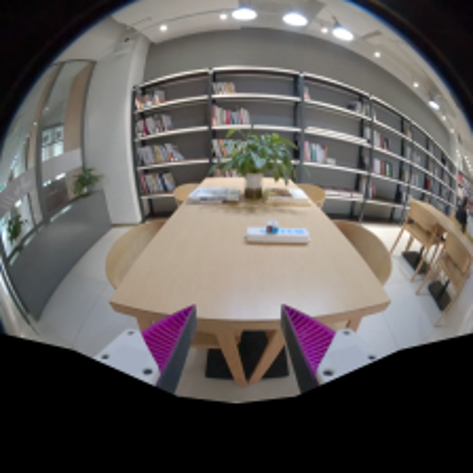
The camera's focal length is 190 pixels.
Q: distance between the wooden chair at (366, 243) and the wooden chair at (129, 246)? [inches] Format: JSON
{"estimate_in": 38.9}
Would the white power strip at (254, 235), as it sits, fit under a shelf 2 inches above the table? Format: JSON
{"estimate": true}
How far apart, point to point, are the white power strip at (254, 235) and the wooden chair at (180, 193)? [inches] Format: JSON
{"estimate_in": 32.0}
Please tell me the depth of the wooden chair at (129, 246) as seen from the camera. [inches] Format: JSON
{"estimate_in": 26.3}
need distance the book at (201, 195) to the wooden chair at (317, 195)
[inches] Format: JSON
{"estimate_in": 33.1}
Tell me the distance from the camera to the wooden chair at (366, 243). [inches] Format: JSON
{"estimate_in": 25.2}
